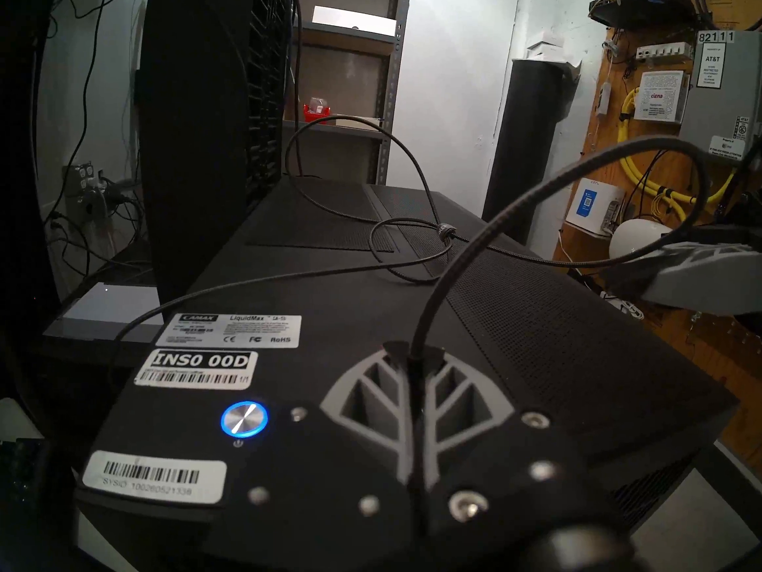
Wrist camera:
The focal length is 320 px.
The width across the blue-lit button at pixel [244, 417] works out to 1.8 cm.
